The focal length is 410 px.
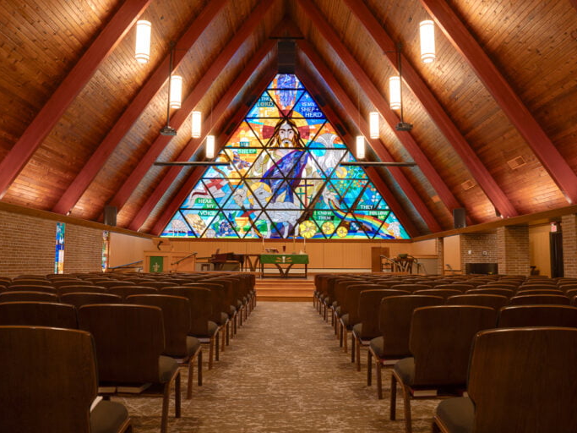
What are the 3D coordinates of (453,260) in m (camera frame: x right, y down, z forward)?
(5.49, 1.48, 13.75)

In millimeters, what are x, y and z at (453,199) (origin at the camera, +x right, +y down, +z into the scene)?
(4953, -521, 12407)

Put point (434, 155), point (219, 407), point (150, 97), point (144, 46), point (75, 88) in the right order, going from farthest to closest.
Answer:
point (434, 155)
point (150, 97)
point (75, 88)
point (144, 46)
point (219, 407)

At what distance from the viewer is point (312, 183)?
17756 mm

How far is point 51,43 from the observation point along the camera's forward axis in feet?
23.9

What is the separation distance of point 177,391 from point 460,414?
1.63 meters

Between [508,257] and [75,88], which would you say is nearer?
[75,88]

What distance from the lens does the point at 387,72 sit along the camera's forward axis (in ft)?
36.6

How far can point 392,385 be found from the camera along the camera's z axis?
248 cm

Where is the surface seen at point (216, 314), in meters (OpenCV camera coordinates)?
(-0.71, 0.96, 4.08)

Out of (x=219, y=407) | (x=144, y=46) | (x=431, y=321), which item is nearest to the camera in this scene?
(x=431, y=321)

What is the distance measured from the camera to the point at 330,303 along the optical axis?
19.2ft

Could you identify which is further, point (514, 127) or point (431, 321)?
point (514, 127)

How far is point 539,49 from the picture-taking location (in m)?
6.92

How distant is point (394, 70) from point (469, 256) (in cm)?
621

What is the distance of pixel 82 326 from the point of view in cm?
209

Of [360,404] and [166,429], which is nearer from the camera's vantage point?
[166,429]

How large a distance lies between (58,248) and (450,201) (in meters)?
11.0

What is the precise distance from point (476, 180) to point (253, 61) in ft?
28.3

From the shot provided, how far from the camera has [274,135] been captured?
58.6ft

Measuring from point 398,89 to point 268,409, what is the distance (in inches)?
287

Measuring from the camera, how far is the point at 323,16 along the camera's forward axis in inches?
485

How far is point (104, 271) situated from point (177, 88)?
24.1ft
